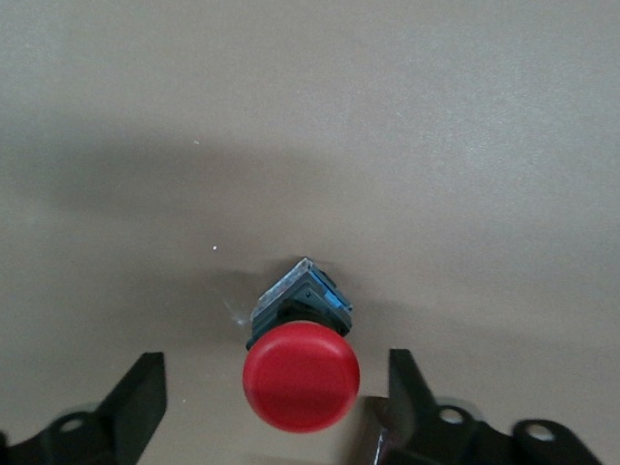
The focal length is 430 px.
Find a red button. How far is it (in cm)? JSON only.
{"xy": [300, 373], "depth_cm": 13.8}
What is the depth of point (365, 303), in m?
0.213
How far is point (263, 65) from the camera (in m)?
0.195
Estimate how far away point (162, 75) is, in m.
0.195
